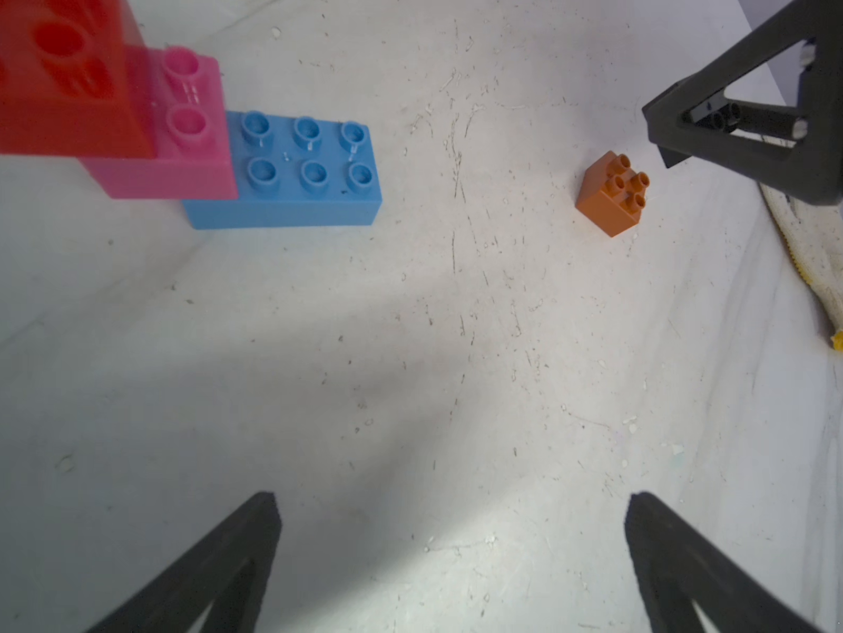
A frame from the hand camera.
[request] Must the end effector translate rightward to align with the pink brick at (178,132)?
[reply] no
[request] Must the end effector translate rightward to align with the whitish glove at (813,264)?
[reply] yes
[request] Must the end effector translate rightward to align with the orange-brown brick at (611,195)?
[reply] yes
[request] Must the end effector translate rightward to align with the blue brick at (299,169)?
[reply] no
[request] Must the end effector translate rightward to align with the red brick at (47,82)?
[reply] no
